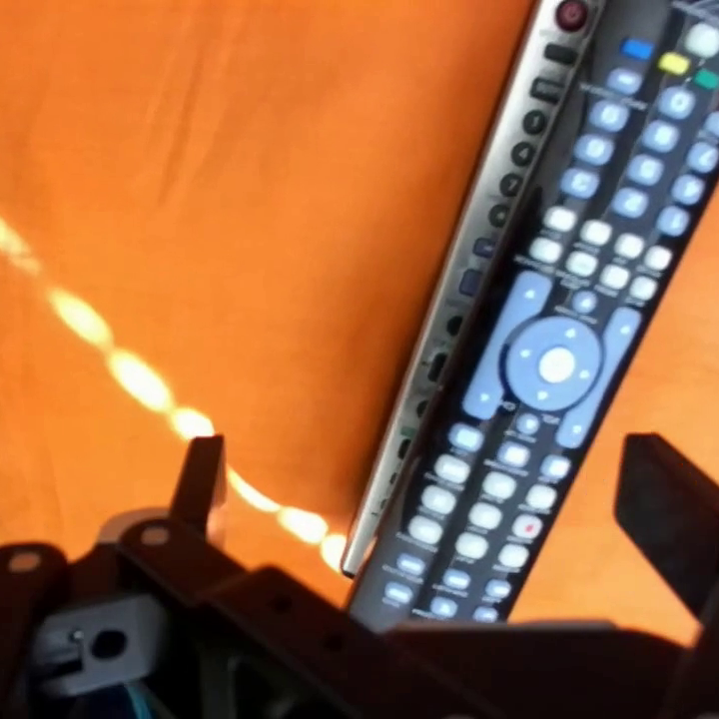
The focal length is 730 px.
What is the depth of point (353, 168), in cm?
21.5
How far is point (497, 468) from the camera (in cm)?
20.8
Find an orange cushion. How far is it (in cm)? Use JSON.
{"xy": [175, 168], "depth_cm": 21.7}
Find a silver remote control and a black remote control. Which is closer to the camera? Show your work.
Silver remote control: at (463, 266), depth: about 21.3 cm
Black remote control: at (680, 56), depth: about 17.6 cm
Compare the depths: 17.6 < 21.3
Closer: black remote control
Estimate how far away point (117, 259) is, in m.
0.228
